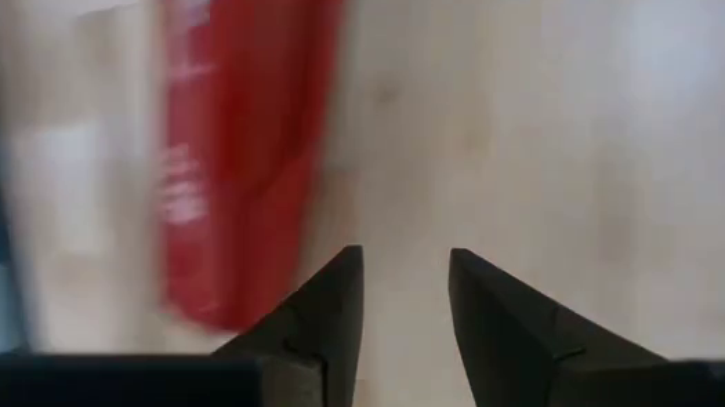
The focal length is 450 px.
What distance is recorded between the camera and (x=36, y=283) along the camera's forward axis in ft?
0.76

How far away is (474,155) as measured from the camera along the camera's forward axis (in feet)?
0.52

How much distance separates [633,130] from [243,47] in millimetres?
124

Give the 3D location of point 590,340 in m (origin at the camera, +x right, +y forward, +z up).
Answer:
(0.032, 0.063, -0.019)

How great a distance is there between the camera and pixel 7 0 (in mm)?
205

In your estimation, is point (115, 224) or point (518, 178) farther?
point (115, 224)

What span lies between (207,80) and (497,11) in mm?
96

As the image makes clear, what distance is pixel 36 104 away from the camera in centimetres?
21.1

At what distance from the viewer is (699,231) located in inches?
5.61

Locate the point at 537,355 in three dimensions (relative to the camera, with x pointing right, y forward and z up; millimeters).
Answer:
(24, 62, -21)

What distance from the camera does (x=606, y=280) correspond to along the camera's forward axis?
153mm

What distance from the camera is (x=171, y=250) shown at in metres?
0.14

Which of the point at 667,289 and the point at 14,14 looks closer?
the point at 667,289

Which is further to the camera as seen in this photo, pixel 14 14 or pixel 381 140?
pixel 14 14

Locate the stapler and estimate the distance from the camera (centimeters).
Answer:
(240, 117), 13.3 centimeters

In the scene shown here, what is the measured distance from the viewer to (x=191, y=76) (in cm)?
12.7

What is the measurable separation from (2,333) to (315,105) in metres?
0.22

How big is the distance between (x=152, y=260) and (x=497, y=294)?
0.576 feet
